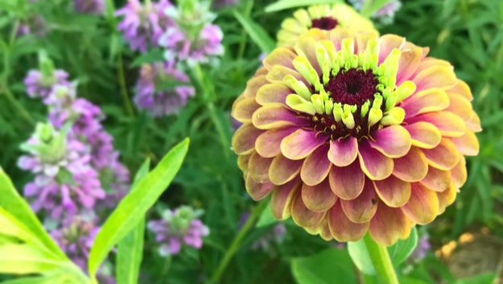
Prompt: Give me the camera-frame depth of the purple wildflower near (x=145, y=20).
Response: 45.1 cm.

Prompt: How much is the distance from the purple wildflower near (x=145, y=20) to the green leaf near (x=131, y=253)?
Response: Just about 12.9 cm.

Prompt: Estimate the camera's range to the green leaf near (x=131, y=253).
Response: Depth: 36.7 cm.

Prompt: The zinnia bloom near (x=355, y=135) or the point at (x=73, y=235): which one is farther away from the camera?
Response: That would be the point at (x=73, y=235).

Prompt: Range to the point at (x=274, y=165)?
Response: Estimated at 28.4 cm.

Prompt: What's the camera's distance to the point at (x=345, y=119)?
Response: The point at (x=345, y=119) sits about 28.0 cm away.

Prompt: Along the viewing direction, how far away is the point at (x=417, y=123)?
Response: That's 28.5 cm.

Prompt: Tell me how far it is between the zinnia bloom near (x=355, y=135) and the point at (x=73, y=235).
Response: Around 18.4 cm, point to point.

